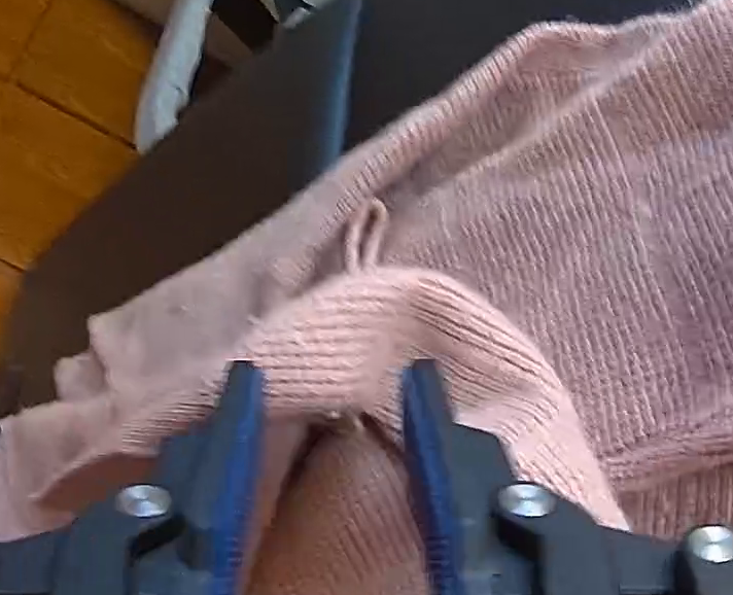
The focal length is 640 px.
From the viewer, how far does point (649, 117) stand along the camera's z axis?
17.5cm

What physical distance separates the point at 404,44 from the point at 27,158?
41.82 inches

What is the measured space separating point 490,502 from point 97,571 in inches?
2.11

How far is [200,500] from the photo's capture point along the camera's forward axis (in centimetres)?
8.5

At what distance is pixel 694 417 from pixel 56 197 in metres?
1.263

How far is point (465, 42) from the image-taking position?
301 mm

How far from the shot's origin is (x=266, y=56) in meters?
0.488

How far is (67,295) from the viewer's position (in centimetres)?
70.2

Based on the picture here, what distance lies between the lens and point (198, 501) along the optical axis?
3.33 inches

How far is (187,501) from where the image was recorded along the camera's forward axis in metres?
0.085

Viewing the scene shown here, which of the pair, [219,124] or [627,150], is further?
[219,124]

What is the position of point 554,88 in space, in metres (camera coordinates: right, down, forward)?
(0.071, -0.076, 0.218)

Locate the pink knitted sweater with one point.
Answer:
(667,231)

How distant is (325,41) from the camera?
1.368ft

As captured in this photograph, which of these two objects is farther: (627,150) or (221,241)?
(221,241)

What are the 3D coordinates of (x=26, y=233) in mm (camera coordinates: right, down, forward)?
(-659, -110, 1095)

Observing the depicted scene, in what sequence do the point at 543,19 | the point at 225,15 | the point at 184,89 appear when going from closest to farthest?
the point at 543,19 < the point at 184,89 < the point at 225,15

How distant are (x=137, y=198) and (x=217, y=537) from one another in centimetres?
58.8
